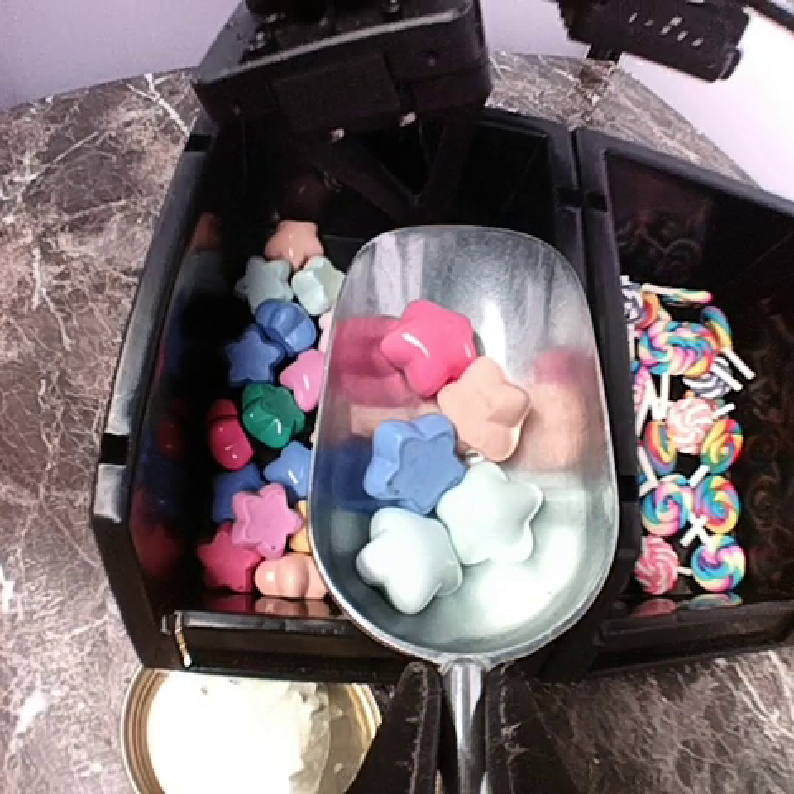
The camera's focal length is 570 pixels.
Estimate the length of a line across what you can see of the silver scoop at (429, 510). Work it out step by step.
Real span ≈ 5.8 cm
Edges: (310, 510), (616, 510)
Apparent span = 616 - 310 = 306 px
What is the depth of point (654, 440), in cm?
22.3
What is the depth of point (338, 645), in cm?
14.3
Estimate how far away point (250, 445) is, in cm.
17.9
